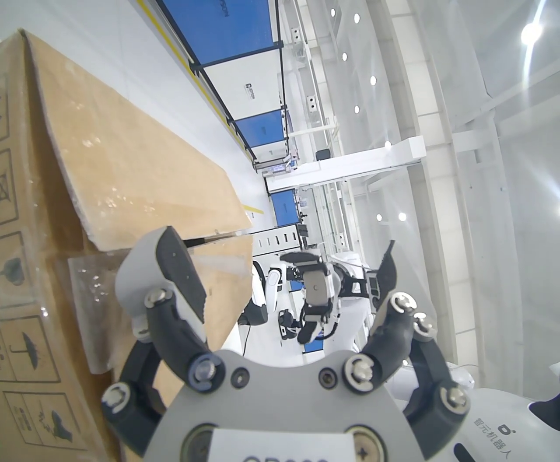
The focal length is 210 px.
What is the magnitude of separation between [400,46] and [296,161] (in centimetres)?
437.8

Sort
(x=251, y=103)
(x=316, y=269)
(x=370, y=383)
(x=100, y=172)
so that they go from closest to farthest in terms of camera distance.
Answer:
(x=370, y=383) < (x=100, y=172) < (x=316, y=269) < (x=251, y=103)

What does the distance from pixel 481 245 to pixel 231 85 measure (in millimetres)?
6452

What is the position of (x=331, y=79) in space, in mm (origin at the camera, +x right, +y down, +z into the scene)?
(1624, -5341, 7167)

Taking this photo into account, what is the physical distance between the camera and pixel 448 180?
18.032 ft

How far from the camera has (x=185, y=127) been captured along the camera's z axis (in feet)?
6.66

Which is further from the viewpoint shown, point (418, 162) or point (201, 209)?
point (418, 162)

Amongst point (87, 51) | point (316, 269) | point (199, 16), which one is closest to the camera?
point (316, 269)

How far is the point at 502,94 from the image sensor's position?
358.0 cm

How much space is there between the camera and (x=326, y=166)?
22.743 ft

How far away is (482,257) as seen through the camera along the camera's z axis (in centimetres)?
492.3

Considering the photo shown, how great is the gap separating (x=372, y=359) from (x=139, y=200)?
0.14 metres

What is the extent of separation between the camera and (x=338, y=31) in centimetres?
645.4

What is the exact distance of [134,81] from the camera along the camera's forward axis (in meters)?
1.35

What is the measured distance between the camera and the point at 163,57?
180.8 cm

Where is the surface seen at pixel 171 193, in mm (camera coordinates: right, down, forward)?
(-87, -30, 158)

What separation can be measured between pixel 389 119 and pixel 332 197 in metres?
3.38

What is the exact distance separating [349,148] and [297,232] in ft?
18.34

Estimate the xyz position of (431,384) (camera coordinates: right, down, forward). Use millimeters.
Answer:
(48, 51, 65)

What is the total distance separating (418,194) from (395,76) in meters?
3.88

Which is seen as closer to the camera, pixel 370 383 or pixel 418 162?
pixel 370 383

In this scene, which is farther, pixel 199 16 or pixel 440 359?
pixel 199 16

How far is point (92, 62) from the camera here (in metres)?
1.01
